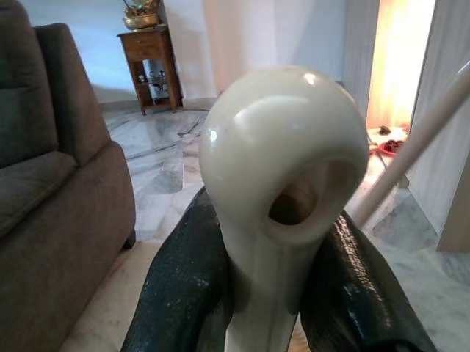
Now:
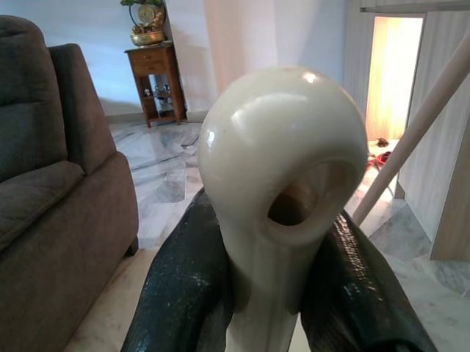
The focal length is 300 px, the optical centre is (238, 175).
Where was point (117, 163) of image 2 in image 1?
[112, 153]
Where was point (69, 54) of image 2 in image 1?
[57, 35]
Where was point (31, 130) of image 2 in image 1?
[17, 118]
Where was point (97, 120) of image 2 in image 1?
[89, 108]
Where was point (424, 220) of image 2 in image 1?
[430, 211]
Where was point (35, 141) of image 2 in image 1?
[22, 130]
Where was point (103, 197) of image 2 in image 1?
[97, 190]
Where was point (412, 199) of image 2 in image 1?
[417, 189]
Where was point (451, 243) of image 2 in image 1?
[459, 235]
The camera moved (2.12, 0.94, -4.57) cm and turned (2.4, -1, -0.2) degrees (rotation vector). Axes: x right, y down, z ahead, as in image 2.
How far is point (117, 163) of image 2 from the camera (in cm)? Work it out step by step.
In image 1: (112, 153)
Lens distortion: small
With the camera's turn undone = (112, 153) rotated by (-2.4, 1, 0.2) degrees = (118, 165)
Parallax in y = 165 − 163 = 2 px, too small to triangulate
Estimated depth ≈ 103.0 cm
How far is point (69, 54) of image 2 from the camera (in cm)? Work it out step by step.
In image 1: (57, 35)
Lens distortion: small
With the camera's turn undone = (57, 35) rotated by (-2.4, 1, 0.2) degrees = (68, 51)
Parallax in y = 51 − 54 = -3 px, too small to triangulate
Estimated depth ≈ 87.7 cm
